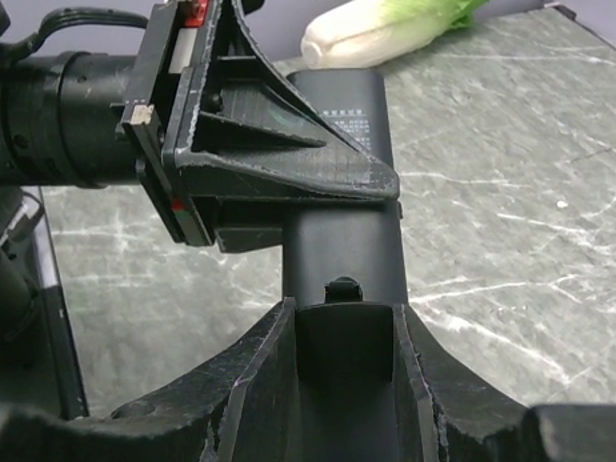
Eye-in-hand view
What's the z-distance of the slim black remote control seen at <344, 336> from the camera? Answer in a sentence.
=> In this image, the depth of the slim black remote control seen at <344, 336> is roughly 5.6in.
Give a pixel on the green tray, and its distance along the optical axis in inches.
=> I can't answer that: there isn't a green tray in the photo.
